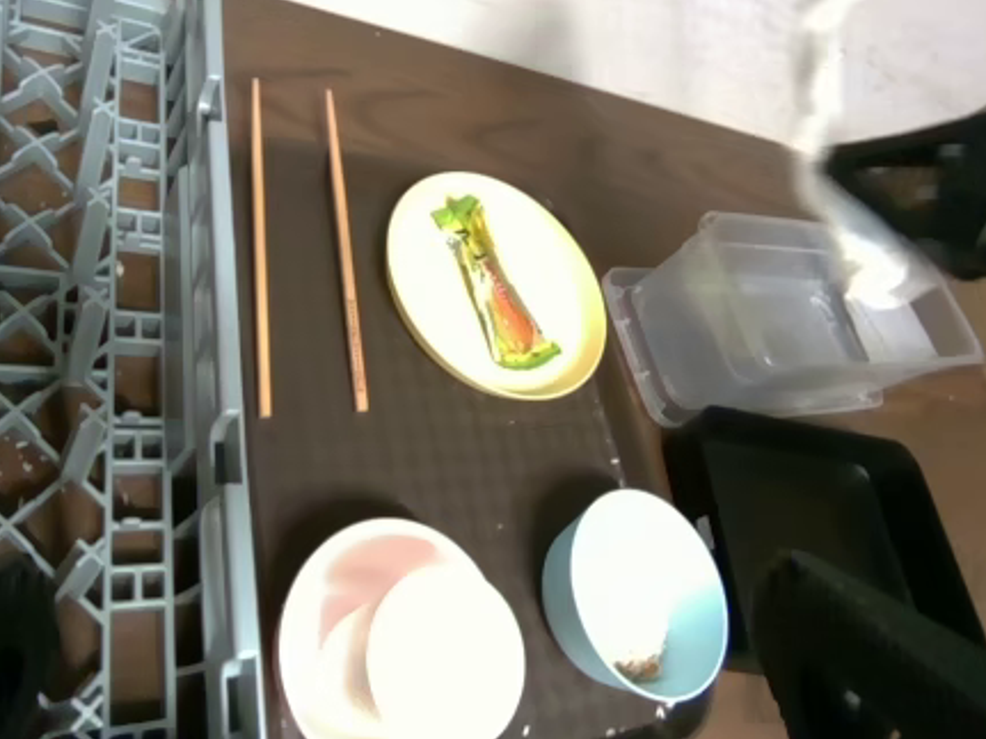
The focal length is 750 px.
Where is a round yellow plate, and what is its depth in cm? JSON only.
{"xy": [550, 271], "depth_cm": 58.5}
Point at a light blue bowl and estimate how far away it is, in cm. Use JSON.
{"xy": [630, 547], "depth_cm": 48.0}
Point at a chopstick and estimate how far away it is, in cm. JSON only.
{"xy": [335, 159], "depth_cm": 51.4}
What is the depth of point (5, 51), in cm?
43.2
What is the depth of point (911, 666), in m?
0.068
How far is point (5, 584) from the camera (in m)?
0.085
